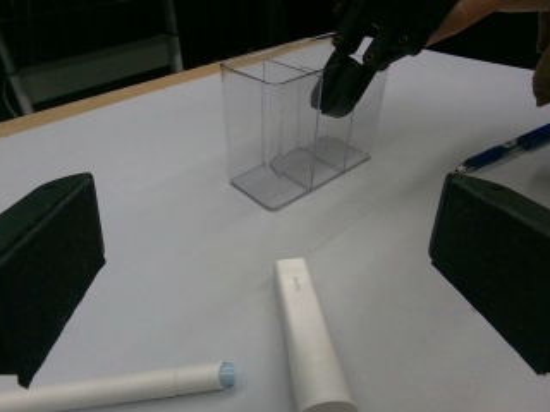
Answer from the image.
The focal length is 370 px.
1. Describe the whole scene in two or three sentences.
Your two dark gripper fingers frame a white table where a white stick-shaped object and a white marker-like item with a light blue end lie in the foreground. Further back is a transparent plastic holder with compartments, with another black gripper reaching into it and part of a hand visible at the upper right. A blue pen lies on the right, and the background beyond the table is dark.
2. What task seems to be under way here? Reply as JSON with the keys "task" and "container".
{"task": "putting pens and similar items into a holder", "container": "clear plastic organiser with compartments"}
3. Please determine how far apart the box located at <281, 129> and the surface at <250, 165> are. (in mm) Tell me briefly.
It comes to 46 millimeters.
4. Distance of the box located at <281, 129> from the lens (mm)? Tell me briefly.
The box located at <281, 129> sits about 255 millimeters away.
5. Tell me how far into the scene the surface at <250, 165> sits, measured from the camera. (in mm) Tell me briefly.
Roughly 289 millimeters.
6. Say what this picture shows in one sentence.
A clear divided plastic holder stands on a white tabletop with a white stick-shaped object, a white pen or marker and a blue pen lying around it, while another black gripper reaches into the holder.
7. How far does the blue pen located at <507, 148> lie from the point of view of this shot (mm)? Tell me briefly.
That's 357 millimeters.
